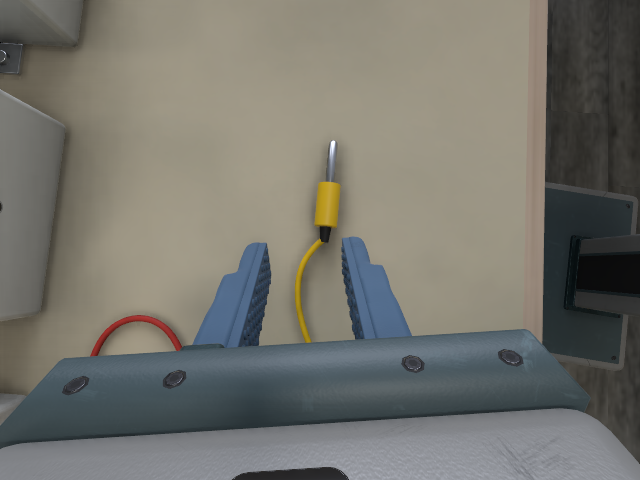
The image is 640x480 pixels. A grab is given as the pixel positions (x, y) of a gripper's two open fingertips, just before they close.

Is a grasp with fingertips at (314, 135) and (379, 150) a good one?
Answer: No

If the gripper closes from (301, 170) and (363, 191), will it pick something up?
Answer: Yes

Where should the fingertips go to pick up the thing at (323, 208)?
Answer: [[291, 213], [356, 232]]

